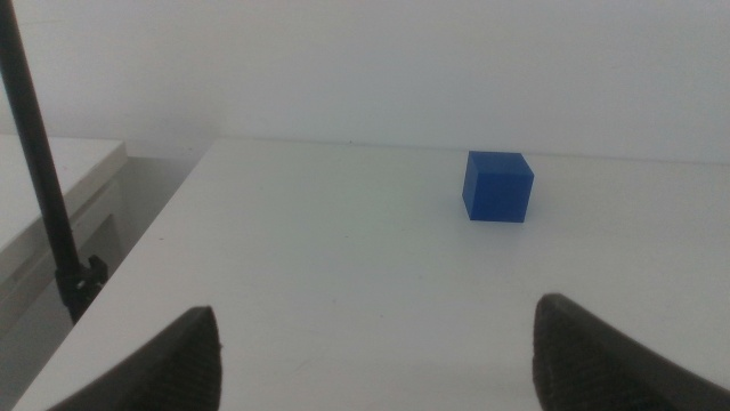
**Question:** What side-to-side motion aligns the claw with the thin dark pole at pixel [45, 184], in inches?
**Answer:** Left 11 inches.

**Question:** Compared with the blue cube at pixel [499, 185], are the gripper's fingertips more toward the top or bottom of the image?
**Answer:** Bottom.

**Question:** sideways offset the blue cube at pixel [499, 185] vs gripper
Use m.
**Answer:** Right 0.12 meters.

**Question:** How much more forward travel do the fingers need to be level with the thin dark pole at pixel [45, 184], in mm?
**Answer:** 317 millimeters.

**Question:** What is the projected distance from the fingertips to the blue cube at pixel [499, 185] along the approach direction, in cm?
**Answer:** 34 centimeters.

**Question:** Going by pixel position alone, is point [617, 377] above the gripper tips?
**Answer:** No.

